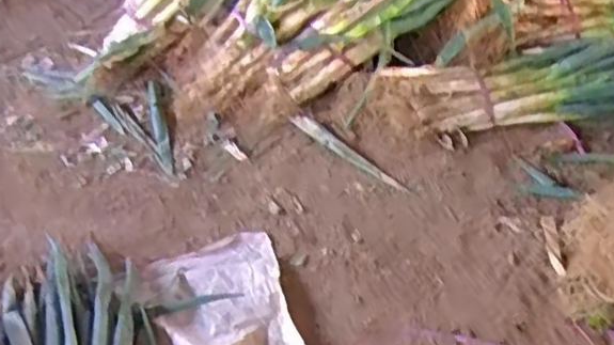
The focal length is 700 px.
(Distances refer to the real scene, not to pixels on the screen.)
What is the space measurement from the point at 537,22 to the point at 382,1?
34.8 cm

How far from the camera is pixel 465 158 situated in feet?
4.560

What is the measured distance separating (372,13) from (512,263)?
62.3 centimetres

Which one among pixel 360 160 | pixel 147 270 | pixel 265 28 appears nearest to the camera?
pixel 147 270

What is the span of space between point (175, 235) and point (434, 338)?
0.557 m

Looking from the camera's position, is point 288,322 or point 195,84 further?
point 195,84

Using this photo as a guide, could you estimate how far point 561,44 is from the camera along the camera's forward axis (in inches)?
58.51

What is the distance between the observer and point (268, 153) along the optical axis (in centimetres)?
143.7

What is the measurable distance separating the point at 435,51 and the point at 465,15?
0.105 meters

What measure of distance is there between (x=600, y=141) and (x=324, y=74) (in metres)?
0.603

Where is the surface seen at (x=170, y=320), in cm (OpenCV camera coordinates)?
(-21.4, 23.3, 109.8)

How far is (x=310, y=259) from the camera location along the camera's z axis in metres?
1.190

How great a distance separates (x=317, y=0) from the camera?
1.476 metres

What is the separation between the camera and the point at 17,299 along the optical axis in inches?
45.32

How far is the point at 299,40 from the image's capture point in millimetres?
1550

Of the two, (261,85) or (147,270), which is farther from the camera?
(261,85)

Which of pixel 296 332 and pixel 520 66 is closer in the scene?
pixel 296 332

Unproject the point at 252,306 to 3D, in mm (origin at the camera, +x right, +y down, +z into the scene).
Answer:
(-87, 213, 1112)

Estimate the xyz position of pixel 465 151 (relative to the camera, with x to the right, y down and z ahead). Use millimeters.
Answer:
(322, -44, 1402)

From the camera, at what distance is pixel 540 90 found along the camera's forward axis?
141.3cm

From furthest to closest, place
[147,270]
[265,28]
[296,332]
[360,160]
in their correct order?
[265,28] > [360,160] > [147,270] > [296,332]

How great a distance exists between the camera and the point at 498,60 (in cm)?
150.9

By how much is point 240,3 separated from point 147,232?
0.564 meters
